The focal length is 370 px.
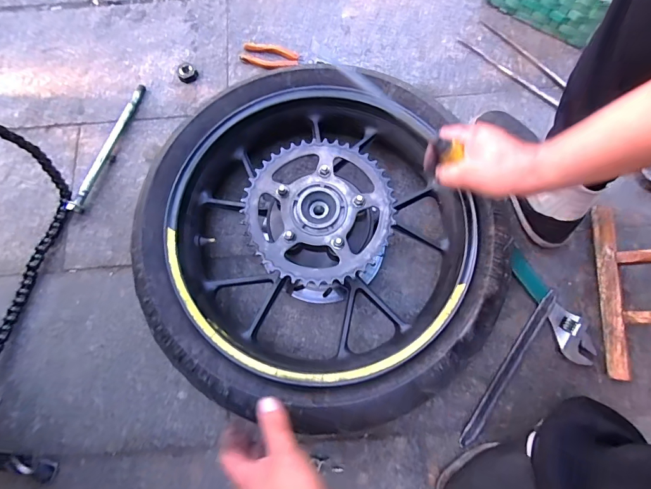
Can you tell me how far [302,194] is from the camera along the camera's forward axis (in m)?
0.500

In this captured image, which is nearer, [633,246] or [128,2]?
[633,246]

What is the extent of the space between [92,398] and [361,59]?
2.634 feet

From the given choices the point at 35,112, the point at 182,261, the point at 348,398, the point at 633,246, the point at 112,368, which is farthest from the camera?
the point at 35,112

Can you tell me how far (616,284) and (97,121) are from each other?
3.292 feet

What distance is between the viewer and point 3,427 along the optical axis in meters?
0.594

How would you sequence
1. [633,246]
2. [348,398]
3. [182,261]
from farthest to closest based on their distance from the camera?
[633,246] > [182,261] > [348,398]

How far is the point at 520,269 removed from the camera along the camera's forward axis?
63.8cm

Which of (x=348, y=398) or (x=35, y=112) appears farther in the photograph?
(x=35, y=112)

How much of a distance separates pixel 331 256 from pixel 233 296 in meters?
0.218

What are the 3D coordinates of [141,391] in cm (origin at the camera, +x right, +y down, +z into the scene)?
(-30.2, 24.0, 60.4)

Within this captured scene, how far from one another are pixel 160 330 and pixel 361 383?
279 millimetres

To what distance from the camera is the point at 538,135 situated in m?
0.707

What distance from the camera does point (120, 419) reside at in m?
0.597

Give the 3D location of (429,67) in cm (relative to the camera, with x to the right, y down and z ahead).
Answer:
(21.5, -36.7, 76.4)

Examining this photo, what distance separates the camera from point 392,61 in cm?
77.3

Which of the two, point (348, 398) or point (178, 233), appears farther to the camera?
point (178, 233)

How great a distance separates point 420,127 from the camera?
59.8cm

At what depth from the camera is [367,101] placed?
0.598 meters

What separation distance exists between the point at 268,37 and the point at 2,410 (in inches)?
33.30

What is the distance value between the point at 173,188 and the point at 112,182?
0.233m

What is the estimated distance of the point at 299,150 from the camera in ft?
1.698

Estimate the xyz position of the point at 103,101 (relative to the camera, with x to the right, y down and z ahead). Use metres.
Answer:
(-0.457, -0.294, 0.759)
